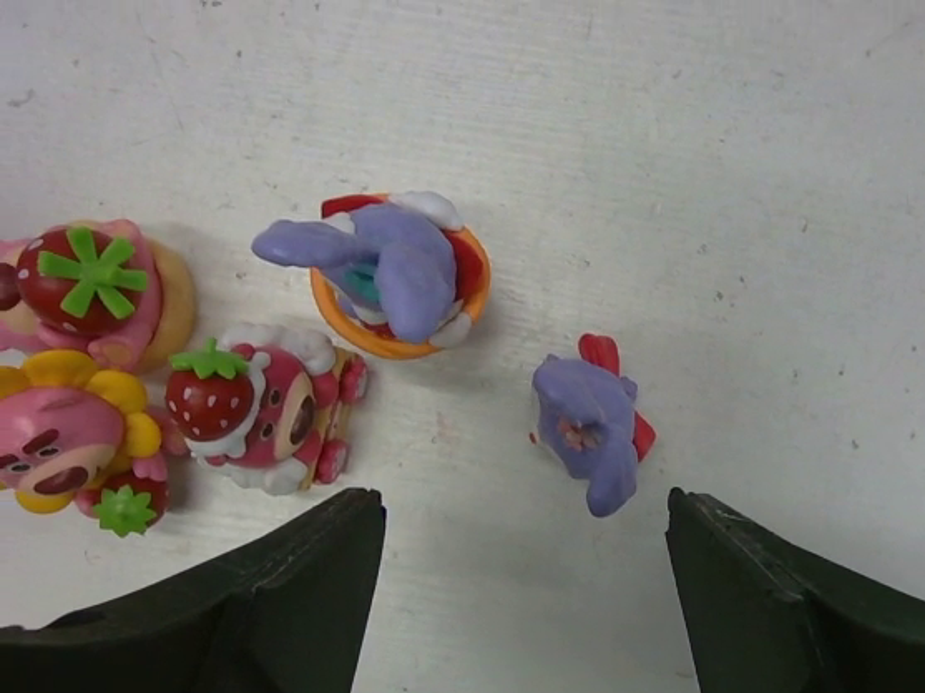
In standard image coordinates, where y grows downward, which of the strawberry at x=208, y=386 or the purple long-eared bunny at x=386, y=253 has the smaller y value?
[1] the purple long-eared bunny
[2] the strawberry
[1] the purple long-eared bunny
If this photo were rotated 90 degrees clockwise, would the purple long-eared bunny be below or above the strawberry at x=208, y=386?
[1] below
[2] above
[1] below
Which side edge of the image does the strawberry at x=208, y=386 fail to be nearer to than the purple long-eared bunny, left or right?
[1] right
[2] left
[1] right
